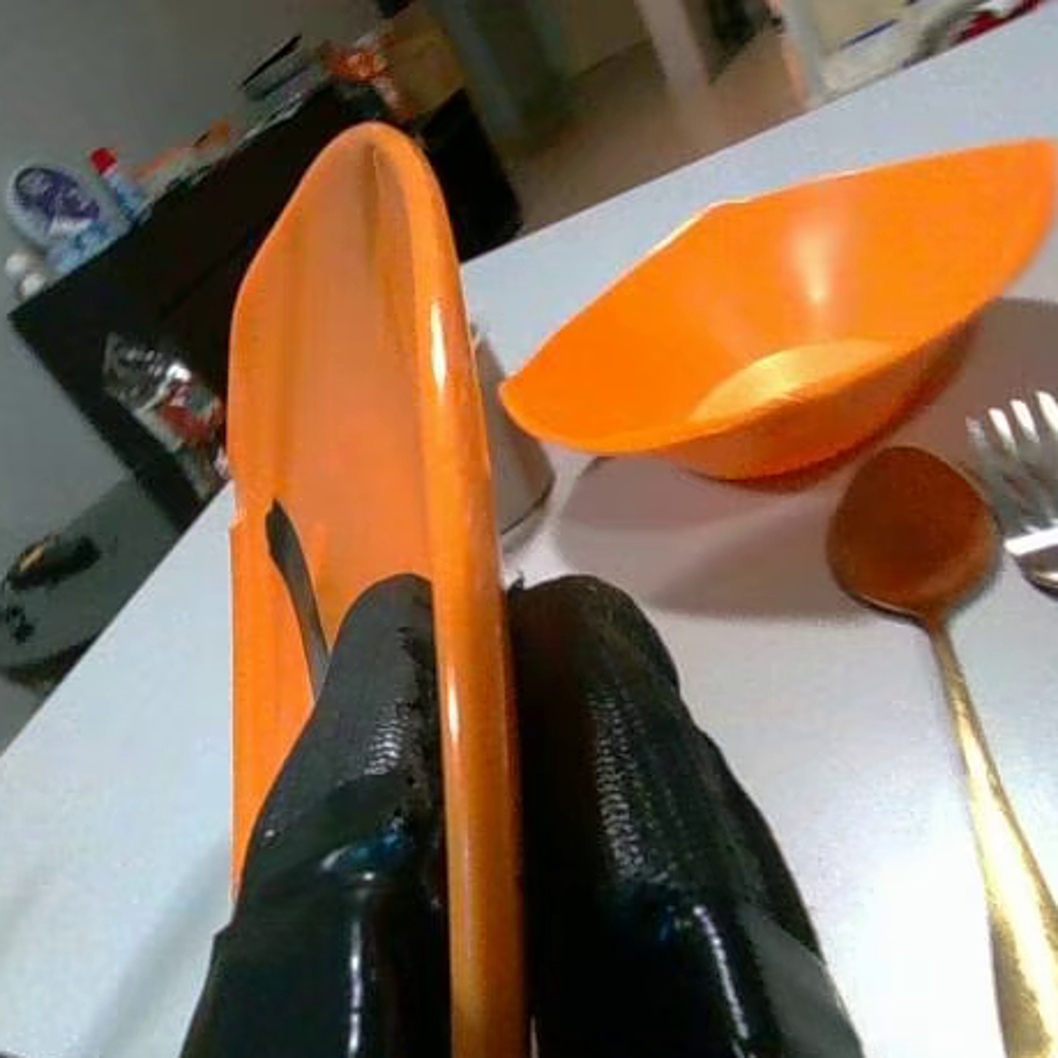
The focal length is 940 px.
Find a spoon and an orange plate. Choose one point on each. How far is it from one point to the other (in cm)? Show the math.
Spoon: at (911, 535), depth ≈ 26.2 cm
Orange plate: at (764, 344), depth ≈ 37.9 cm
Offset in the image plane ≈ 7.9 cm
Depth offset = 37.9 − 26.2 = 11.7 cm
Distance = √(offset in the image plane² + depth offset²) = √(7.9² + 11.7²) = 14.1 cm
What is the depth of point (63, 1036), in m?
0.32
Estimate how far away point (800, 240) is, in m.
0.37
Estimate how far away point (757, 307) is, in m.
0.38
